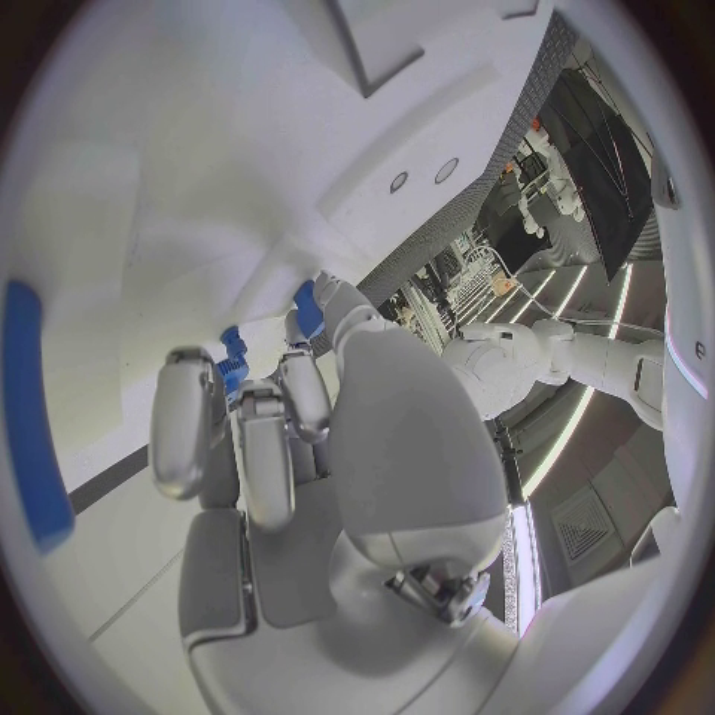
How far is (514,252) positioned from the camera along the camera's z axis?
2344 millimetres

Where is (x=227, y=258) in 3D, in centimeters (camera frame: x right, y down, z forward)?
(-5.0, -3.2, 6.9)

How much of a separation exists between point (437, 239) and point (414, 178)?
328 millimetres

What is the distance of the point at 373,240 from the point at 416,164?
0.210ft

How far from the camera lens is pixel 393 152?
77 millimetres

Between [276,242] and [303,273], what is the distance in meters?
0.041

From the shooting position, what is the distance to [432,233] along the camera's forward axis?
32.9cm

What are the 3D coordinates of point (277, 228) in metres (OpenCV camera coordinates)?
(-0.031, -0.044, 0.077)

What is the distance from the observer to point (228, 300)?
0.091 metres

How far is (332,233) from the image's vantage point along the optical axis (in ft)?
0.353

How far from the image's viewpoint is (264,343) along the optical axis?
0.176 meters

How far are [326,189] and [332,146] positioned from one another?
1.8 cm

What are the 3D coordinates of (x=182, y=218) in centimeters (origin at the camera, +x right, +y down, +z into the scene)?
(-4.9, -3.3, 4.2)

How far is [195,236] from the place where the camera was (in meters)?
0.050

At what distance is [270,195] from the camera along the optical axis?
6.0 centimetres

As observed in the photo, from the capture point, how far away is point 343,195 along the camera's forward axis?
85mm

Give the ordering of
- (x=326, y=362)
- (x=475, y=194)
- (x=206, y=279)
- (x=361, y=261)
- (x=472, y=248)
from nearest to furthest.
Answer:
(x=206, y=279)
(x=361, y=261)
(x=475, y=194)
(x=326, y=362)
(x=472, y=248)

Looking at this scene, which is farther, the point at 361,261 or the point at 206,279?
the point at 361,261

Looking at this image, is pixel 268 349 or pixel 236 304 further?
pixel 268 349

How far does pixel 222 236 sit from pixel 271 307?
0.074m

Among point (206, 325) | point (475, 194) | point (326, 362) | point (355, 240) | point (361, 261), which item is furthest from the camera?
point (326, 362)

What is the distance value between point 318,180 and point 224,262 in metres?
0.046

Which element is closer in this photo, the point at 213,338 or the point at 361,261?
the point at 213,338
